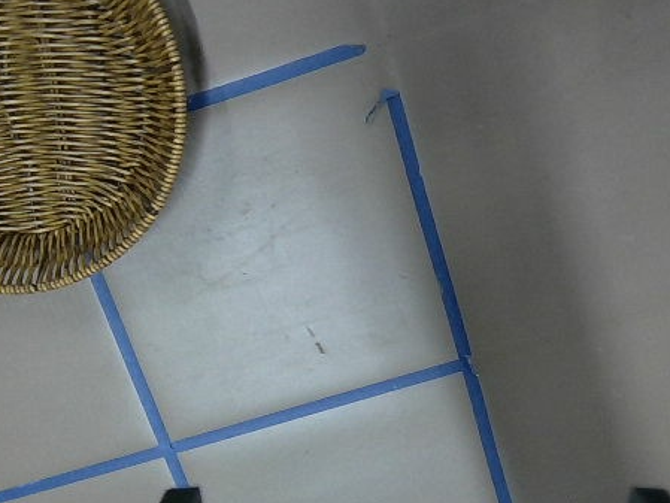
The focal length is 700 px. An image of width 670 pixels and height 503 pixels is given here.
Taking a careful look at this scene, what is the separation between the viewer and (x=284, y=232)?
1.604 feet

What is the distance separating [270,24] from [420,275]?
7.69 inches

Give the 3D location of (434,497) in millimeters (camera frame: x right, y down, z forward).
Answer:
(78, 191, 533)

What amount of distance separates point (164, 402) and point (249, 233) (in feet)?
0.480

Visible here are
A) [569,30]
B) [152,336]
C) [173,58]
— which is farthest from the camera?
[152,336]

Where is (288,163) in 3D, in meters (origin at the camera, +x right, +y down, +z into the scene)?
(-0.031, -0.060, 0.477)

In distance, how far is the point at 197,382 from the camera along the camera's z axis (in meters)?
0.517

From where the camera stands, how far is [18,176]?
0.479 m

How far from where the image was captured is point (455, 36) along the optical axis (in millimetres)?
455

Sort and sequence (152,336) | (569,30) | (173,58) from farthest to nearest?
(152,336) > (569,30) > (173,58)

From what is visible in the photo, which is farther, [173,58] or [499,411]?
[499,411]

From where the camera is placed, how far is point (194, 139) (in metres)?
0.476

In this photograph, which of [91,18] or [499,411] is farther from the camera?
[499,411]

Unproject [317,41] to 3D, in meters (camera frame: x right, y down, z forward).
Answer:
(-0.011, -0.136, 0.458)

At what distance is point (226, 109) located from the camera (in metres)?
0.471

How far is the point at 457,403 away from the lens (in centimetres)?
51.4

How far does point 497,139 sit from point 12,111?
32.2 centimetres

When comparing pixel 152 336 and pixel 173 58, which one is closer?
pixel 173 58

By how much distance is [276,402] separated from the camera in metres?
0.519

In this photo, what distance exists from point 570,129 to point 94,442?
0.415 m

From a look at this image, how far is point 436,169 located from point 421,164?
0.035 feet

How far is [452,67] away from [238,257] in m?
0.194

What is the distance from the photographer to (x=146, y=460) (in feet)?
1.751
